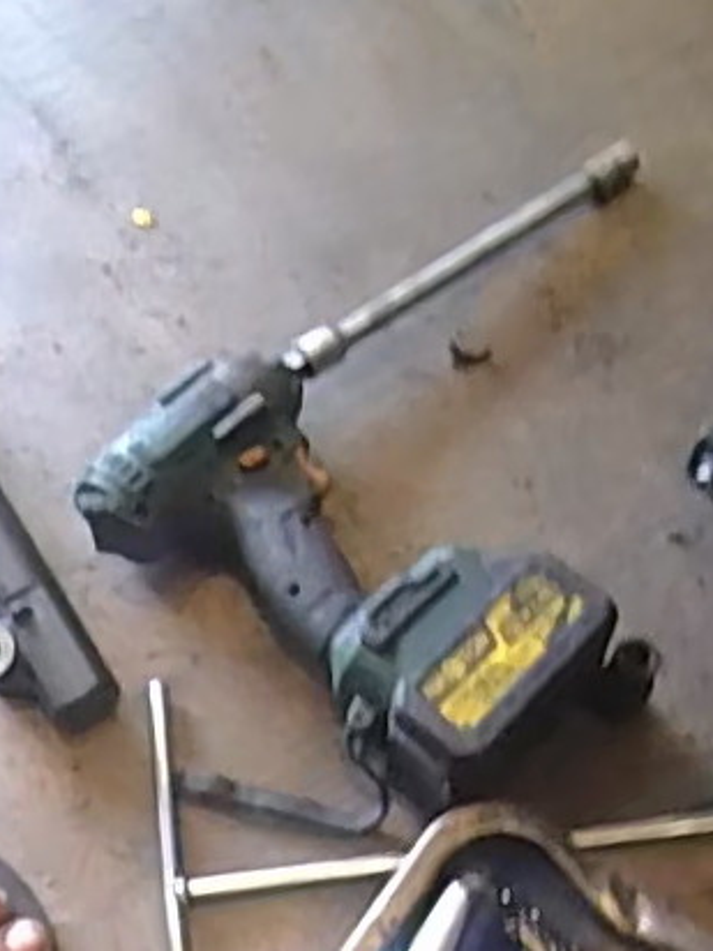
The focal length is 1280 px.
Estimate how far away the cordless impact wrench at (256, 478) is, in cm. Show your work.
Edges: (77, 480), (632, 178)
Real span across the line of sight ~ 31.6 cm
Span in the image = sqrt((632 - 77)**2 + (480 - 178)**2) = 632 px
Depth = focal length * real span / span in the image = 1280 * 31.6 / 632 = 64.0 cm
